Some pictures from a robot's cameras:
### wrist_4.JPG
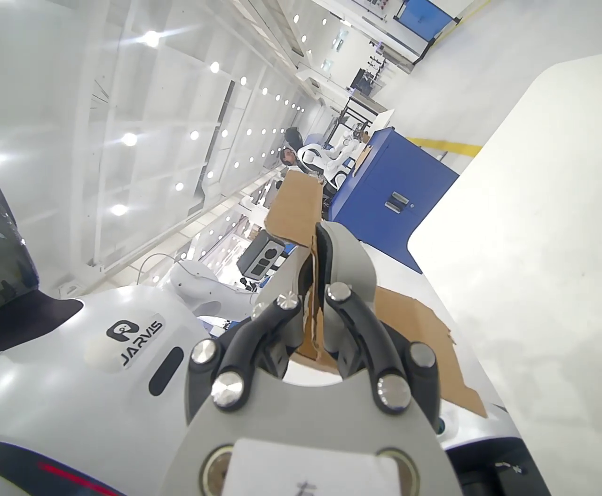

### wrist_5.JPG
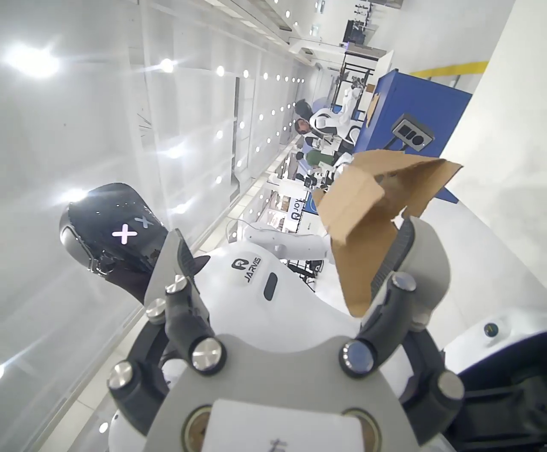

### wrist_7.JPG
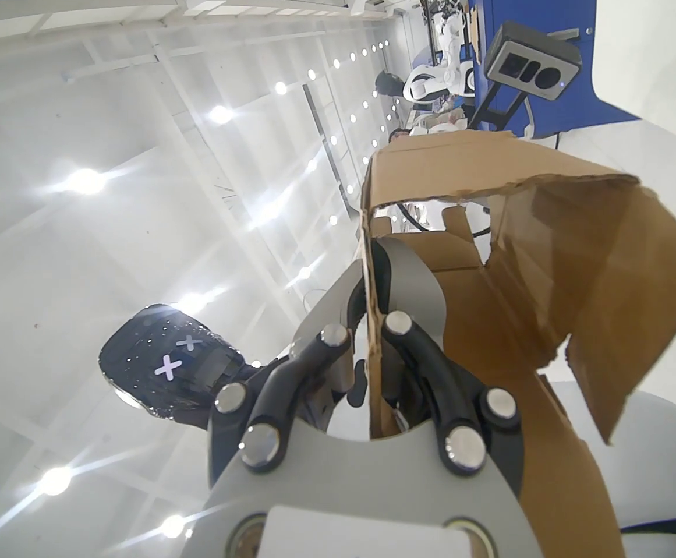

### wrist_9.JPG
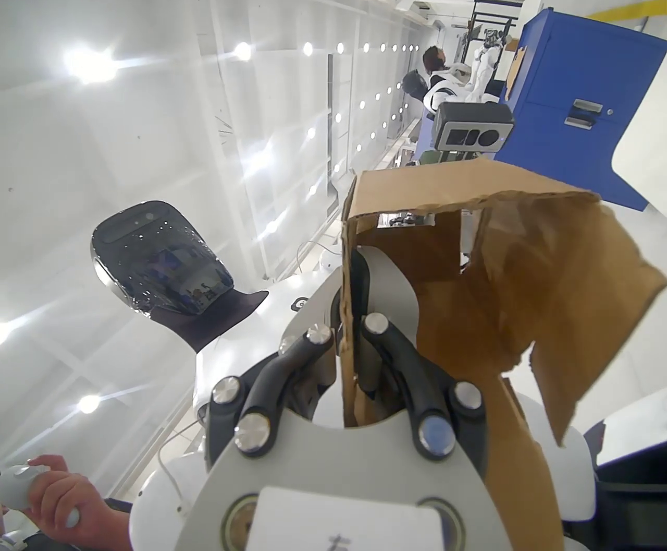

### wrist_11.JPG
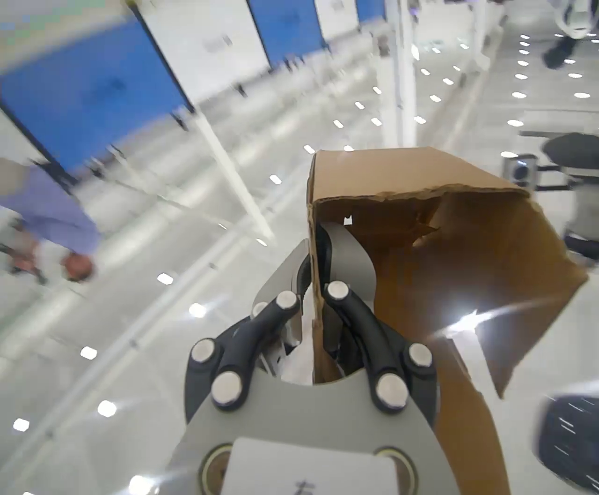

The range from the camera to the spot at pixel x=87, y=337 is 12.1 ft.
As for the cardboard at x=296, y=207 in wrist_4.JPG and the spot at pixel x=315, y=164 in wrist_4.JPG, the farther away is the spot at pixel x=315, y=164 in wrist_4.JPG.
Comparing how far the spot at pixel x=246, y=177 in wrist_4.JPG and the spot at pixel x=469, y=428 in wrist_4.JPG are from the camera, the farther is the spot at pixel x=246, y=177 in wrist_4.JPG.
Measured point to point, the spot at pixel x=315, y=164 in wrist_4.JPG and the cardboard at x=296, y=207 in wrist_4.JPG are 7.2 ft apart.
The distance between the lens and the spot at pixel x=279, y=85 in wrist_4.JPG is 21.3 ft.
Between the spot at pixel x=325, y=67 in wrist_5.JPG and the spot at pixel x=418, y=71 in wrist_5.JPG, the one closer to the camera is the spot at pixel x=418, y=71 in wrist_5.JPG.
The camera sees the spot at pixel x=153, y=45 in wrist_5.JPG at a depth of 10.3 ft.
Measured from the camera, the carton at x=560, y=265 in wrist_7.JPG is 0.4 ft away.
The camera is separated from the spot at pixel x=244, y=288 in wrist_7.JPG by 13.8 ft.
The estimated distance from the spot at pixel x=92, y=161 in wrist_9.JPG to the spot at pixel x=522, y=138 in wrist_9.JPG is 12.2 ft.
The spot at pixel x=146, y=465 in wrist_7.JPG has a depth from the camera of 10.4 ft.
